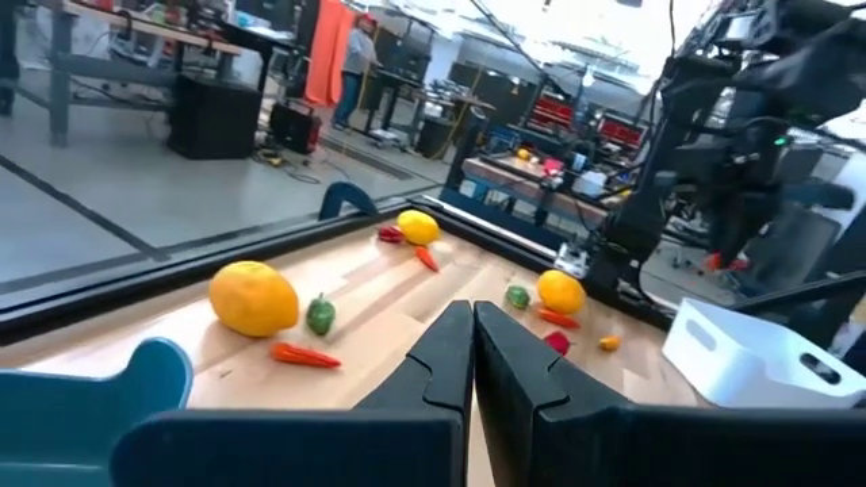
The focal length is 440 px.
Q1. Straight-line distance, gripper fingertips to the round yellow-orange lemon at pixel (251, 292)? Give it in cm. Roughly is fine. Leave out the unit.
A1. 28

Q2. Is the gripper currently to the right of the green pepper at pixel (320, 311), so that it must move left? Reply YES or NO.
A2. YES

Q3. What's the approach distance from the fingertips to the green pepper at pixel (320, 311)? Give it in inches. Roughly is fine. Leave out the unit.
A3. 10

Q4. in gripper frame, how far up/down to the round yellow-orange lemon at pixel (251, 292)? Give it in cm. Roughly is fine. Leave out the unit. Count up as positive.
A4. -10

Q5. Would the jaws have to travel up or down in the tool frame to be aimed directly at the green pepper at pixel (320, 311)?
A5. down

